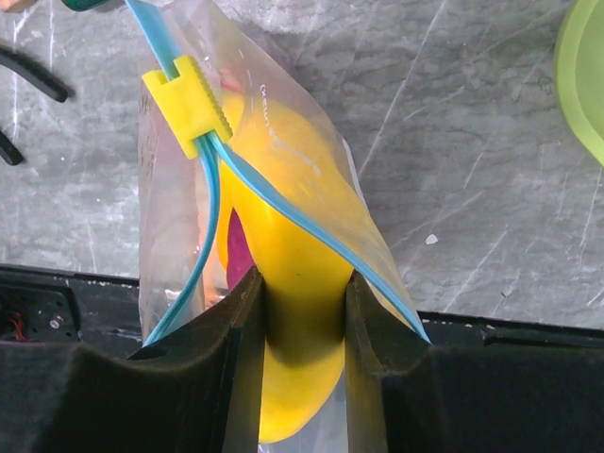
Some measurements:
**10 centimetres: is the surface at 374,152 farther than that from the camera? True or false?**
true

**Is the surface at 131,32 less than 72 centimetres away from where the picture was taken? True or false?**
true

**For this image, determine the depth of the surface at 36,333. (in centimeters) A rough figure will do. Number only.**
45

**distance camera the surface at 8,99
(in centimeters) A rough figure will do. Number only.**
35

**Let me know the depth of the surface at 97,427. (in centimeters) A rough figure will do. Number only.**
4

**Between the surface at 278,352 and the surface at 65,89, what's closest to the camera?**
surface at 278,352

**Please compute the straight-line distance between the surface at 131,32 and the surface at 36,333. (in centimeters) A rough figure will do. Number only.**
34

